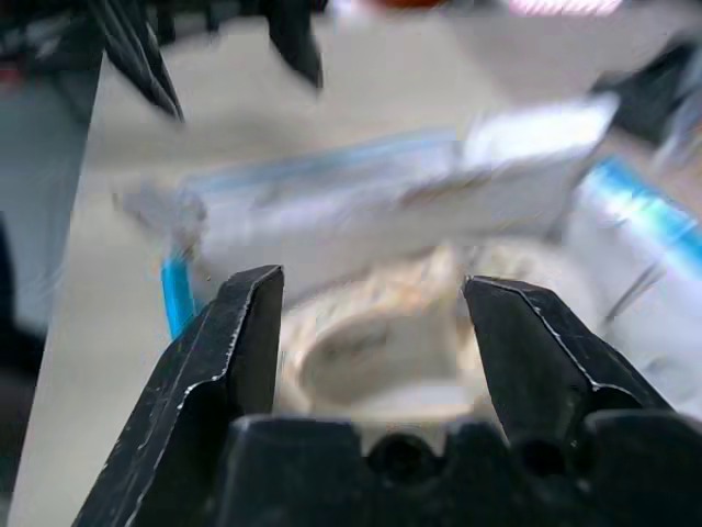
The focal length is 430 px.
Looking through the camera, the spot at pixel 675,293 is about 18.9 centimetres away.
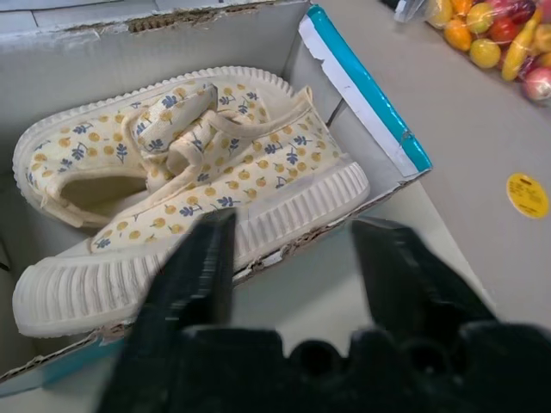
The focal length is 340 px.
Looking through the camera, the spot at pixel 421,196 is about 27.1 centimetres away.
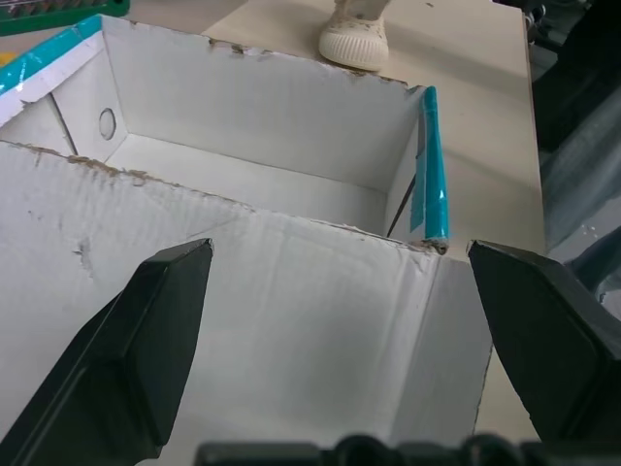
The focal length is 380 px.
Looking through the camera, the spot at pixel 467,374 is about 11.5 centimetres away.
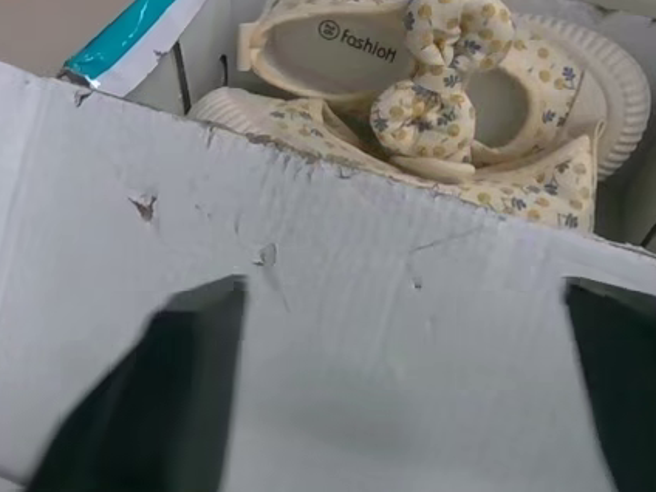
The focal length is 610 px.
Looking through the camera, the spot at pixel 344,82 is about 23.0 centimetres away.
